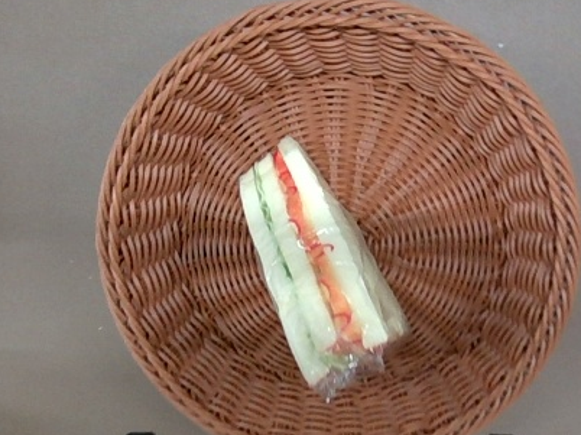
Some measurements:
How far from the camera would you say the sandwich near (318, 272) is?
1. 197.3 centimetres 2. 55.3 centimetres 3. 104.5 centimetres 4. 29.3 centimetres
4
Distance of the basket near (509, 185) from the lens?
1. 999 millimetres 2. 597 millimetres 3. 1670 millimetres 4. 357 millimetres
4
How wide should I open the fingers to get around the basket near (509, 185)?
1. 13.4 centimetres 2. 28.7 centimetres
2
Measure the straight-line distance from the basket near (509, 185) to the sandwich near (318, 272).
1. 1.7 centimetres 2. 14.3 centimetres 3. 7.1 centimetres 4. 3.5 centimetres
2
